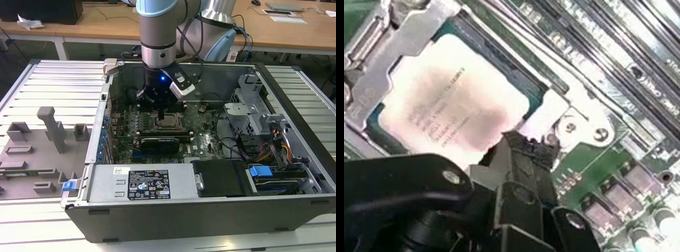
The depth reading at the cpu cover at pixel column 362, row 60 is 6 inches.
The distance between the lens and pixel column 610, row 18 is 6 inches.
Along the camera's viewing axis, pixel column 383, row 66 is 6 inches out.
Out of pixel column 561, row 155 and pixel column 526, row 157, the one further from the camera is pixel column 561, row 155.
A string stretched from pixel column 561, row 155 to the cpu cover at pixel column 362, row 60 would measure 3 inches.
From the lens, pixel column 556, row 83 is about 7 inches away.
